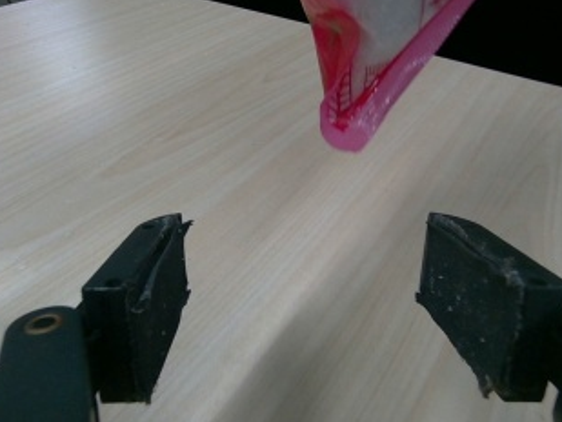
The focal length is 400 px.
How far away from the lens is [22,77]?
11.72 inches

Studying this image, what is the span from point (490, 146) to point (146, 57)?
27.2 cm

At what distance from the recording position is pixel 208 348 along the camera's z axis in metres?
0.142

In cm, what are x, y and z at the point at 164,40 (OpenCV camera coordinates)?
(-10.6, -15.5, 35.7)

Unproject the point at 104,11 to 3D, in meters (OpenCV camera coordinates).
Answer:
(-0.188, -0.213, 0.415)

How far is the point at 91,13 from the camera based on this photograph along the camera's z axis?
408 millimetres

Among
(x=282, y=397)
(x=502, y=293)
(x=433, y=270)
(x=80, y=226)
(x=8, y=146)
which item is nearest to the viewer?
(x=502, y=293)

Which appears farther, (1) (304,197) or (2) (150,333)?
(1) (304,197)

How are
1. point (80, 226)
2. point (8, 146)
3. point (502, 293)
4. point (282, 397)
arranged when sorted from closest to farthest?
1. point (502, 293)
2. point (282, 397)
3. point (80, 226)
4. point (8, 146)

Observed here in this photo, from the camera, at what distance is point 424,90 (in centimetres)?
29.9

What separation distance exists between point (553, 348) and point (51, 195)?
21.4 cm

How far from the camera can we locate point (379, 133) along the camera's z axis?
0.254 metres

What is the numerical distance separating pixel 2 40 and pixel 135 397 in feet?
1.333

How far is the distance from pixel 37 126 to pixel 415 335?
25.0 cm

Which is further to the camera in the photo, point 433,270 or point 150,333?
point 433,270

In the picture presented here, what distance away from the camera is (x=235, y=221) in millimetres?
191

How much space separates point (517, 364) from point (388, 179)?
0.512ft

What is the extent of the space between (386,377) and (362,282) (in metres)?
0.040

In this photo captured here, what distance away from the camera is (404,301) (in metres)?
0.160

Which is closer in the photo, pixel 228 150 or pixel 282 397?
pixel 282 397

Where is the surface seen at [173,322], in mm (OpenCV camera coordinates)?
(-25, 26, 92)

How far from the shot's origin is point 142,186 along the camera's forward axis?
20.7 centimetres

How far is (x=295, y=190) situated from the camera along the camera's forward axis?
0.209 meters
